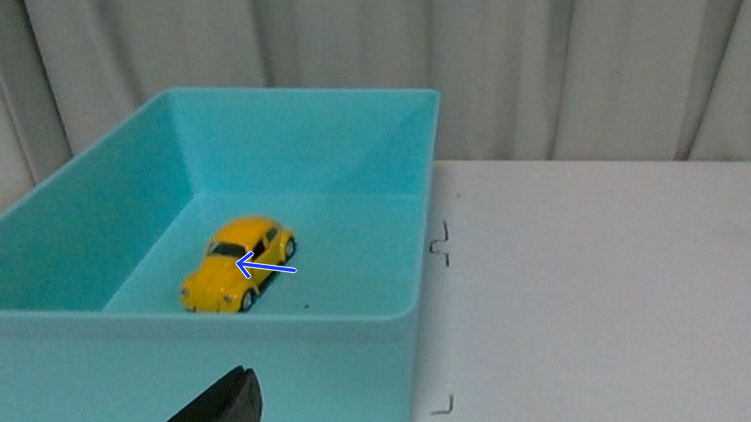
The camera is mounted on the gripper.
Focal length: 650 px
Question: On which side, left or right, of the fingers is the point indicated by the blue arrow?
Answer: Left.

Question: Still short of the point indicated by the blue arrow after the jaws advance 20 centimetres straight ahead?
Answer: Yes.

